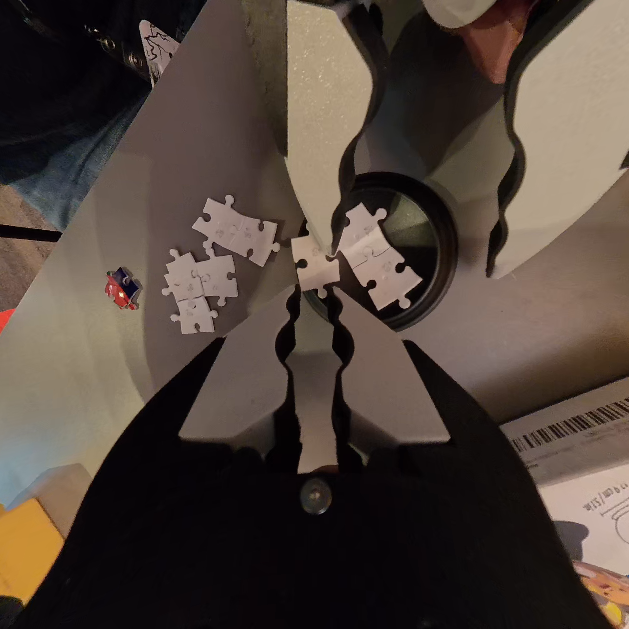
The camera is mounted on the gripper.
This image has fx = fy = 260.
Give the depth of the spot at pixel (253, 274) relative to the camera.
Roughly 7.1 inches.

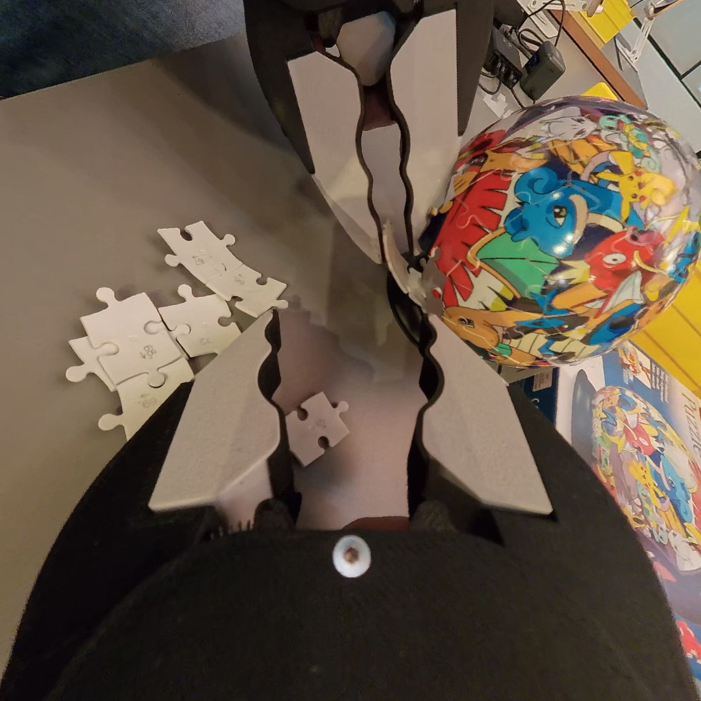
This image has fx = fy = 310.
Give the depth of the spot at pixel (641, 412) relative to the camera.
Roughly 8.0 inches.

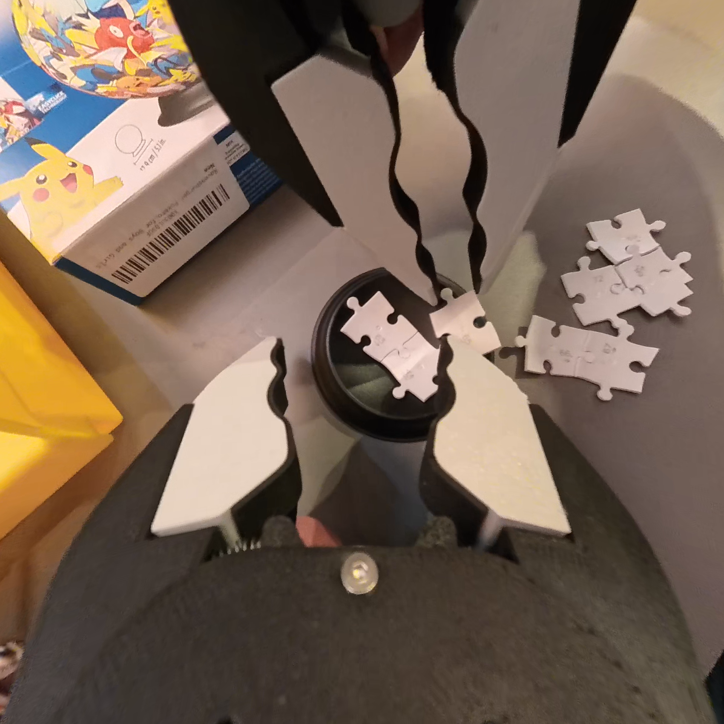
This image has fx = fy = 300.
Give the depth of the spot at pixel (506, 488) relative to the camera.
Roughly 2.6 inches.

